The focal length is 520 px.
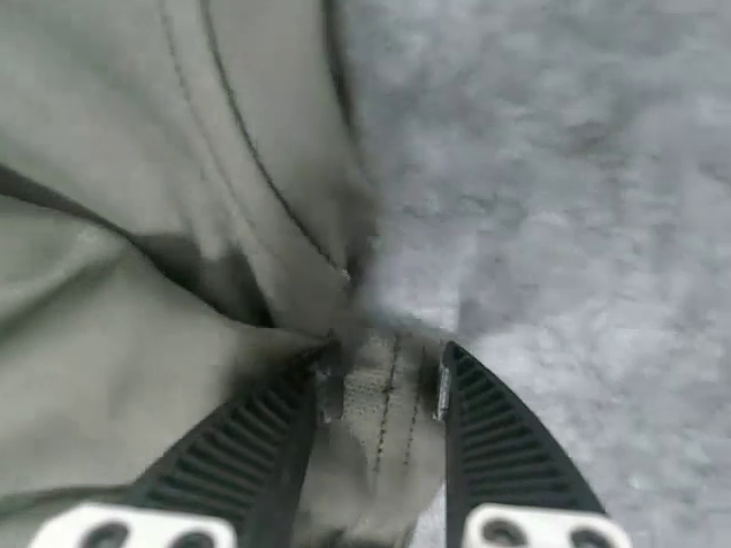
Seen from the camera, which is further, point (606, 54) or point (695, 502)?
point (695, 502)

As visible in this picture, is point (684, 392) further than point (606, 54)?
Yes

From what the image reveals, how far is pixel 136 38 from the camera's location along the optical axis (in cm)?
10.4

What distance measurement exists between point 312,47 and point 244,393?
0.07 meters

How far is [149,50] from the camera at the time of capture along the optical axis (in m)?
0.10

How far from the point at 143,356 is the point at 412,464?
7.3 cm

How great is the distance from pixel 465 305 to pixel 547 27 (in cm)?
6.4

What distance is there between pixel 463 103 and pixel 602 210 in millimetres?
40

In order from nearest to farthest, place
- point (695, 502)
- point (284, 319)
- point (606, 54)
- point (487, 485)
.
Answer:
point (487, 485) < point (606, 54) < point (284, 319) < point (695, 502)

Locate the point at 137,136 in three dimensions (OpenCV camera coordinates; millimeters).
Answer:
(-49, -29, 112)

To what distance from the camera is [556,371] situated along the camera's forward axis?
0.13m

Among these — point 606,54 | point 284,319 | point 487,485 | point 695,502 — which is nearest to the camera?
point 487,485

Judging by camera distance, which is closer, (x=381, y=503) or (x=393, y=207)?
(x=393, y=207)

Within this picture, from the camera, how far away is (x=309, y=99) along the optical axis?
106 millimetres

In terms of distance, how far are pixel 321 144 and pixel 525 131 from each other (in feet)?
0.14

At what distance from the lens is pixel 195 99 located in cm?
10.7

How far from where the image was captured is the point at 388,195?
0.391 ft

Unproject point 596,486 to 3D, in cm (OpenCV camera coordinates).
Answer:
(6.6, 6.1, 14.8)

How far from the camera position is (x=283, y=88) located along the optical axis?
0.10 meters

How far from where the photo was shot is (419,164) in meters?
0.12

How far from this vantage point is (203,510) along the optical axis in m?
0.08

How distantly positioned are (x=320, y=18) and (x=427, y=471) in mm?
112

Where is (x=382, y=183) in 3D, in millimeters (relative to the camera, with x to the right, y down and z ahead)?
(4, -21, 118)
